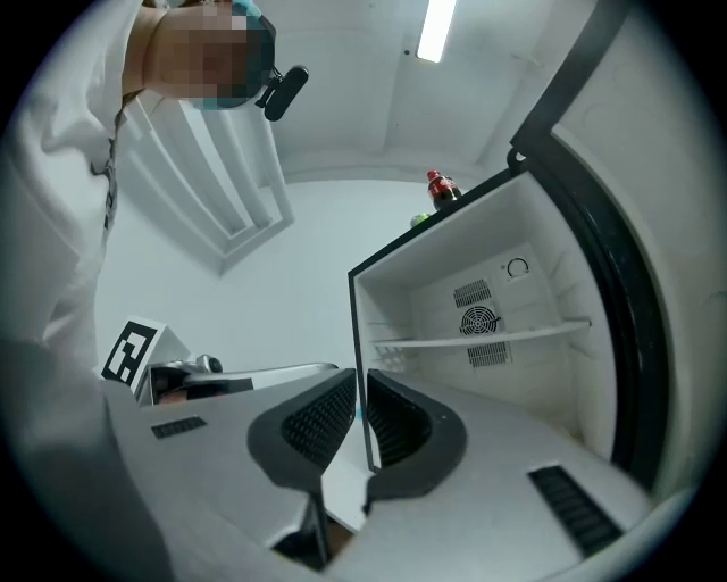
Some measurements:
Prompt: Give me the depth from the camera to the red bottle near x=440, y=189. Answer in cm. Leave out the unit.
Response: 30.6

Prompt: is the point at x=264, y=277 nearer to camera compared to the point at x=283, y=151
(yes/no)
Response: yes

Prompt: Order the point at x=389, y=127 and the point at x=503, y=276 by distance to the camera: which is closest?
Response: point at x=503, y=276

